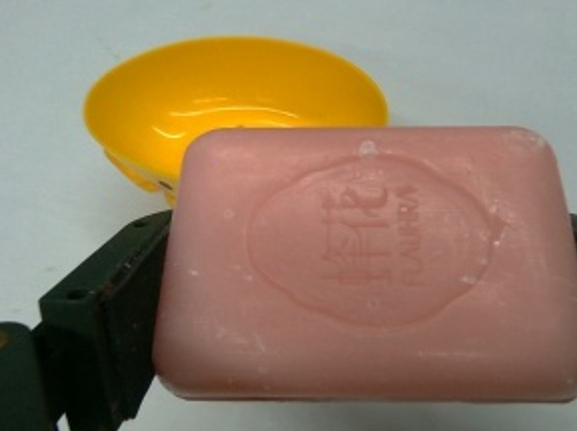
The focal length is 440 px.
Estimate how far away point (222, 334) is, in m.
0.07
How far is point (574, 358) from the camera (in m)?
0.07
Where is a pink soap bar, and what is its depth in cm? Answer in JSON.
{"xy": [372, 276], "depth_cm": 7.5}
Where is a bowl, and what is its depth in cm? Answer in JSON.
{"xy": [202, 84], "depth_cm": 19.8}
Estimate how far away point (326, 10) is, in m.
0.28
